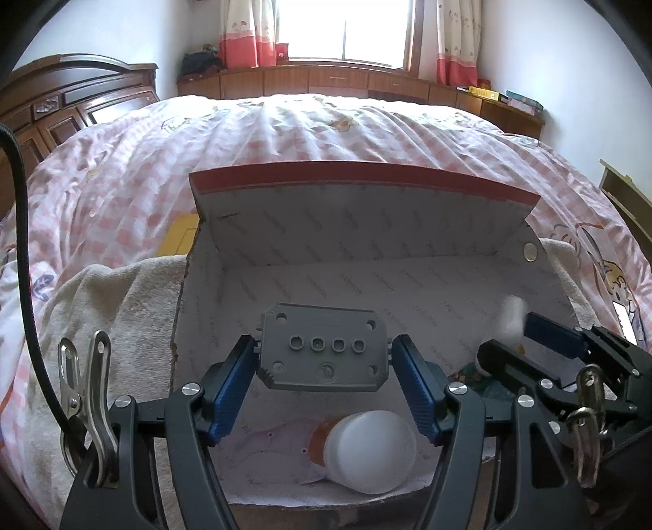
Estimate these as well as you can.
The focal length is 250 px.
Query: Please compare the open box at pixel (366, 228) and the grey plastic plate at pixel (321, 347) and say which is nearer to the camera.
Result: grey plastic plate
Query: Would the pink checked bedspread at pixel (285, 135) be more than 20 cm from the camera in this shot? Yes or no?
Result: Yes
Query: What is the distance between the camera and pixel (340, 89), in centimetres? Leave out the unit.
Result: 173.7
